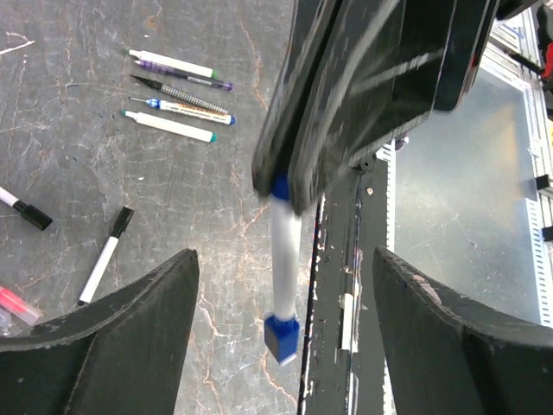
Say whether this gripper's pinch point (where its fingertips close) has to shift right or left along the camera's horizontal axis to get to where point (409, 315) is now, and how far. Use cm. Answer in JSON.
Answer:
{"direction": "right", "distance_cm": 3.3}

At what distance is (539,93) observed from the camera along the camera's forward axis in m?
0.871

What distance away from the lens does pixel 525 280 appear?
0.653m

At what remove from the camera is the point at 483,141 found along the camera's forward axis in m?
0.717

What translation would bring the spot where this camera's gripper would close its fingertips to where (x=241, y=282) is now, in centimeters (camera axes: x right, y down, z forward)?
(-4.3, 6.8, 28.5)

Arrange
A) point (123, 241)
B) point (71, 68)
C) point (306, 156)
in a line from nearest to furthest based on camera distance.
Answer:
point (306, 156), point (123, 241), point (71, 68)

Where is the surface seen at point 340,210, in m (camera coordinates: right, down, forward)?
(0.089, 0.004, 0.521)

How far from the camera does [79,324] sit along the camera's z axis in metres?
0.078

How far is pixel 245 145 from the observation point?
19.18 inches

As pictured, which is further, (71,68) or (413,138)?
(413,138)

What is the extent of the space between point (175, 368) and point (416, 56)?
12.9 centimetres

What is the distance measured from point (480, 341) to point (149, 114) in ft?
1.453

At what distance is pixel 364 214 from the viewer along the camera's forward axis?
536 millimetres

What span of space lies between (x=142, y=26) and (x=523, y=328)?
52.1 centimetres

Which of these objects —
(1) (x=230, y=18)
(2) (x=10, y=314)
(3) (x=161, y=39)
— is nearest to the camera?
(2) (x=10, y=314)

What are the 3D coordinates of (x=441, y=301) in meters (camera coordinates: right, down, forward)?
(0.040, 0.023, 0.089)

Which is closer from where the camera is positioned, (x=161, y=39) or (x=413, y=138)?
(x=161, y=39)

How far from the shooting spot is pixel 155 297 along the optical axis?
0.100 meters

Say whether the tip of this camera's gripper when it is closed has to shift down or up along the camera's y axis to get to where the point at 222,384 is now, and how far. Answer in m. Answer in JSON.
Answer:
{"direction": "down", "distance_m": 0.168}

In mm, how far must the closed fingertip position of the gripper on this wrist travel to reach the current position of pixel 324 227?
359

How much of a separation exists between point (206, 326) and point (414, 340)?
0.339m

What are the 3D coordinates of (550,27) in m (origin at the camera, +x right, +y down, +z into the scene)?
(1.157, -0.760, 1.523)

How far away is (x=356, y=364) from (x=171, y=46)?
1.533 ft

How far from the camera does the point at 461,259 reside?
23.53 inches

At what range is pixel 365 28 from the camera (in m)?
0.098

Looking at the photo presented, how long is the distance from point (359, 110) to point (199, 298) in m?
0.338

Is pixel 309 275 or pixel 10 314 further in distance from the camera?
pixel 309 275
